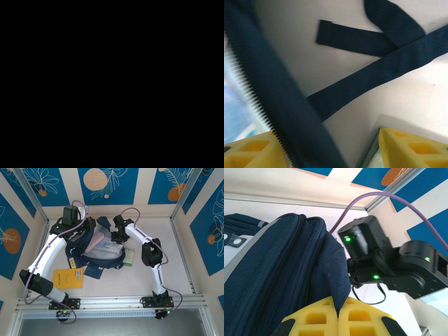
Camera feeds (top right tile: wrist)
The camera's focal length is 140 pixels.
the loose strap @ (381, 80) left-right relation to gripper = right
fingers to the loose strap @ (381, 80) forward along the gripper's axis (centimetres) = 6.4
